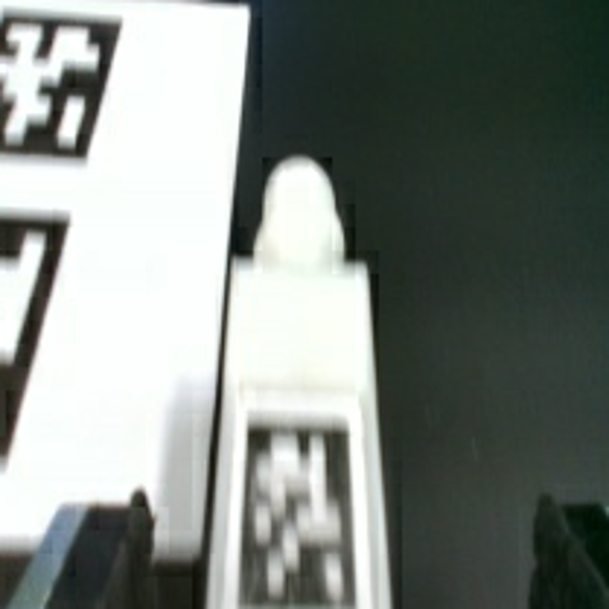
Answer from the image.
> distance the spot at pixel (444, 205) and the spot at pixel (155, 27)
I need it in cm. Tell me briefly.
Somewhere around 12.2 centimetres.
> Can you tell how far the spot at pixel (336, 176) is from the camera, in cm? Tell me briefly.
Looks like 16.1 centimetres.
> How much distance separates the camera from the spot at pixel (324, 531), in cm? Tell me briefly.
Depth: 8.2 centimetres.
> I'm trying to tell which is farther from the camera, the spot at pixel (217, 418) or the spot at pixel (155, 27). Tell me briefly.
The more distant is the spot at pixel (155, 27).
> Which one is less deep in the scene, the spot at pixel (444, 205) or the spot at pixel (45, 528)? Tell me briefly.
Looks like the spot at pixel (45, 528).
